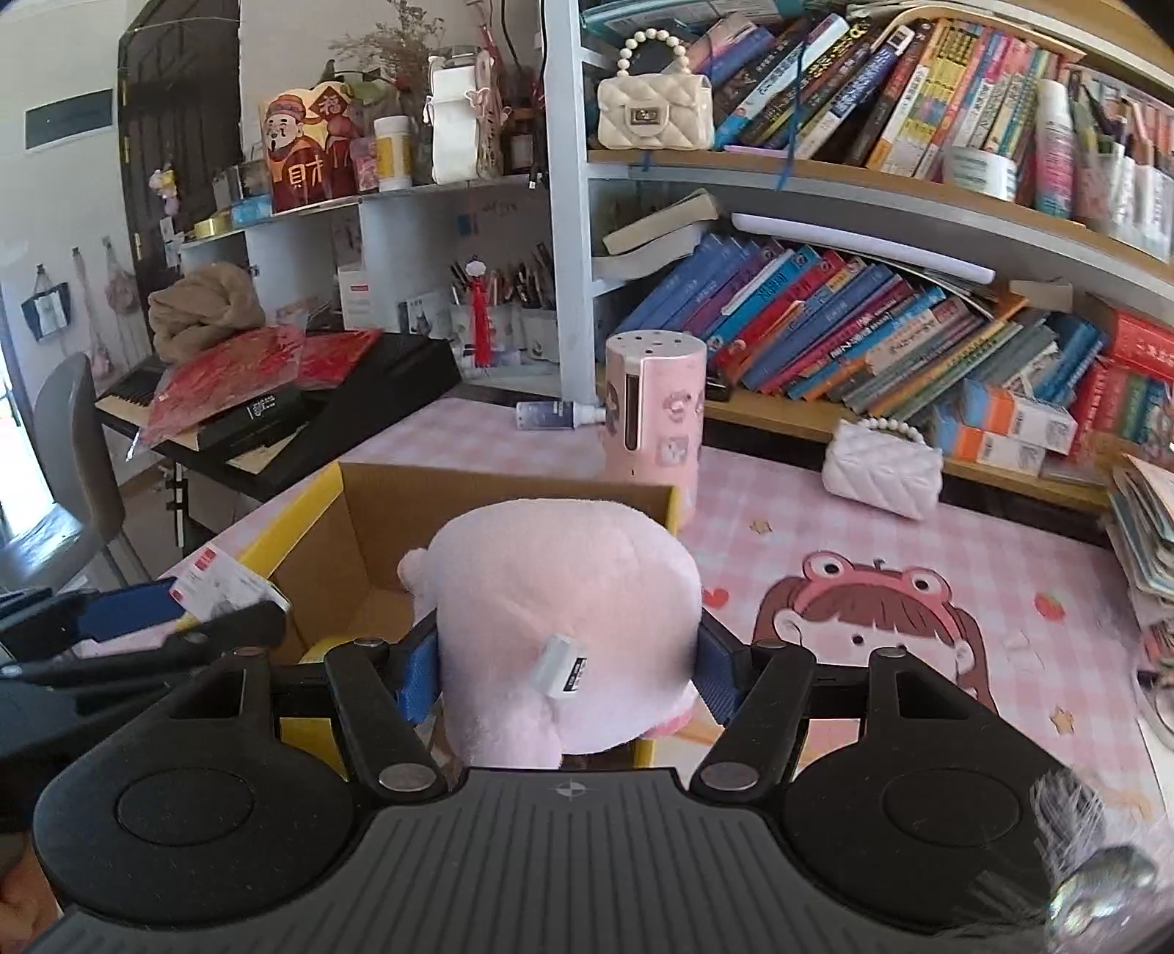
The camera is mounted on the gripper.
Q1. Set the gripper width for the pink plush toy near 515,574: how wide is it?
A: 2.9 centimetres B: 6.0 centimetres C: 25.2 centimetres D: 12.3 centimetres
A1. B

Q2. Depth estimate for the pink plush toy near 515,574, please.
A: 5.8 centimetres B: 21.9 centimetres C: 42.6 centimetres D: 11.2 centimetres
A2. D

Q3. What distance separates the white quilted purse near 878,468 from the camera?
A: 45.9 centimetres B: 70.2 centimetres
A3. A

